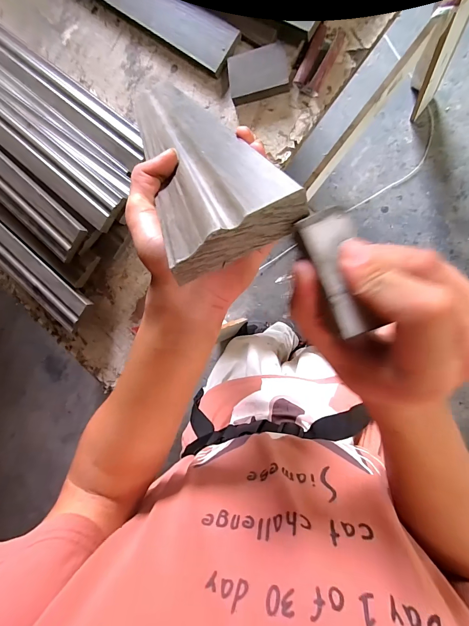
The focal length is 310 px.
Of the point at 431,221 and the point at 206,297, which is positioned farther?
the point at 431,221

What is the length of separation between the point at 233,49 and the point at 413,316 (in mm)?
646

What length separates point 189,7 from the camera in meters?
0.56

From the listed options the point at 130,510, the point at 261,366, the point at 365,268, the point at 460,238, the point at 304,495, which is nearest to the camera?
the point at 365,268

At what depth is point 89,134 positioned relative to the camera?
0.62 metres

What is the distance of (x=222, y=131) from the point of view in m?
0.57

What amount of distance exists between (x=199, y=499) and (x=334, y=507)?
11.2cm

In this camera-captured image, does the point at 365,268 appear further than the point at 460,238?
No

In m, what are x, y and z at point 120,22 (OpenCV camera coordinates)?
(-0.230, -0.584, 0.619)

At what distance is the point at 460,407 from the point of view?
4.334 ft

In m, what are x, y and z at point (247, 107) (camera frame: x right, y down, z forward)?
(0.024, -0.372, 0.557)

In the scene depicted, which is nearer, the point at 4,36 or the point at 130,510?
the point at 130,510

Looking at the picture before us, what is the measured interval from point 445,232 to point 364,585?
139.4 cm

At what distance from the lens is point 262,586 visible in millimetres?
191

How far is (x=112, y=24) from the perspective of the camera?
24.54 inches

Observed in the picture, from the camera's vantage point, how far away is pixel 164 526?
0.24 metres

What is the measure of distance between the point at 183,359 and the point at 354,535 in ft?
0.57

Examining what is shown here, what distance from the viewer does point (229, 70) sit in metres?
0.54

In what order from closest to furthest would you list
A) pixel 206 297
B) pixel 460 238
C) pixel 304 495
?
pixel 206 297
pixel 304 495
pixel 460 238

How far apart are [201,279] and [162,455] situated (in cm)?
18.2

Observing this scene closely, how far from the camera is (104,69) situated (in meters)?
0.64

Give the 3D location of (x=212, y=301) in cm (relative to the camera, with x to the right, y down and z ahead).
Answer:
(-1.5, -0.7, 20.8)

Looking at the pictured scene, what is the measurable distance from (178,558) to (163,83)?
72.7 centimetres
